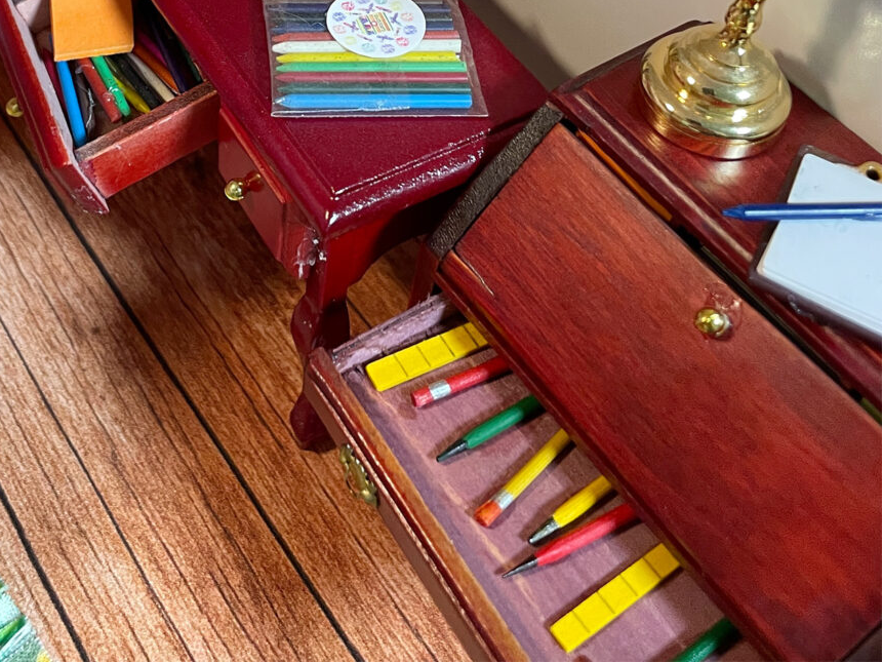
### In this picture, how far from the camera is the yellow pencil seen at x=356, y=55?
Approximately 9.7 in.

### Between the blue pencil seen at x=375, y=101 and the red pencil seen at x=578, y=538, how far is it?
Around 2.9 in, point to point.

### is the camera less than 19 in away from the red pencil seen at x=578, y=538
yes

